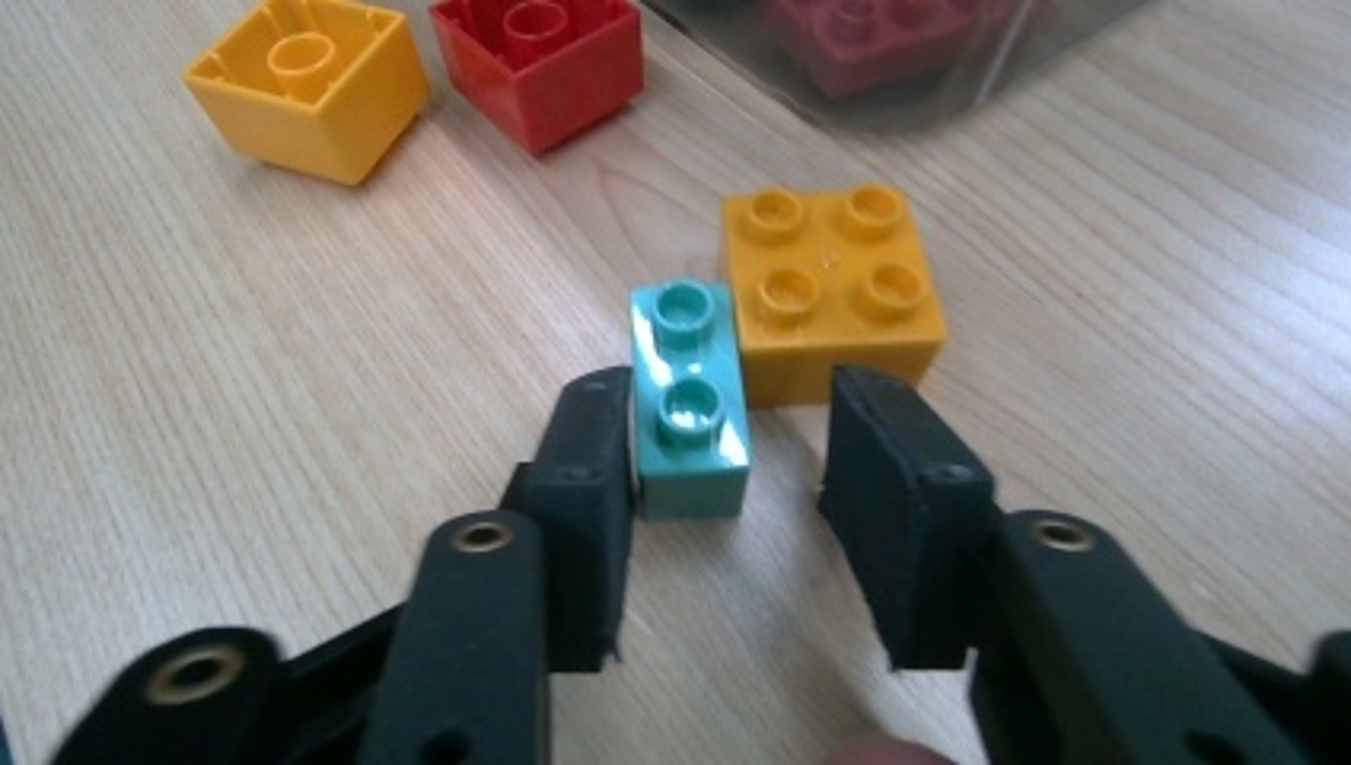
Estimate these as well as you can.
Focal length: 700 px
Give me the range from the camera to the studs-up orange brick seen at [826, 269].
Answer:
11.3 centimetres
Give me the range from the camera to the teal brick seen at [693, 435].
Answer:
8.3 centimetres
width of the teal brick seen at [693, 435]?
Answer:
1.4 centimetres
